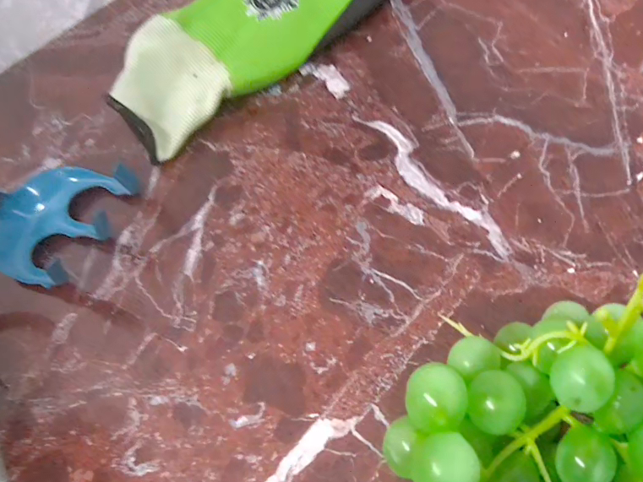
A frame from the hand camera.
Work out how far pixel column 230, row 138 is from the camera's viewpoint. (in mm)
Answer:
353 mm
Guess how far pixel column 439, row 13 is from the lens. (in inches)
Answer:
13.9 in
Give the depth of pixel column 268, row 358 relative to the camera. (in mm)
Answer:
261 mm
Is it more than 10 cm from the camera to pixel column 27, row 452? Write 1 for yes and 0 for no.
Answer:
1
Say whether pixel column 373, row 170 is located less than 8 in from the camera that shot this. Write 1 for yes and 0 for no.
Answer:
0
